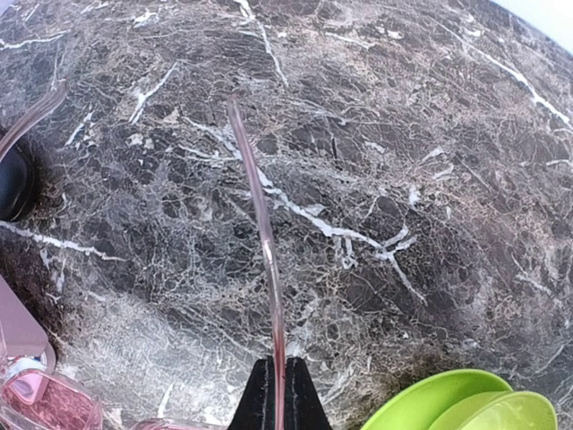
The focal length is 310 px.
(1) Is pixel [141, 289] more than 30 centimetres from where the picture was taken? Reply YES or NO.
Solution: NO
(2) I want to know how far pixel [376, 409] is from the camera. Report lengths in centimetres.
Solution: 17.7
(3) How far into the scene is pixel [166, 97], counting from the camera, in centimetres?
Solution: 23.9
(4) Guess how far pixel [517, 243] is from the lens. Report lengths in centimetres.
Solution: 19.9
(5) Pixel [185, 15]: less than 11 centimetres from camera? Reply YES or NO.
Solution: NO
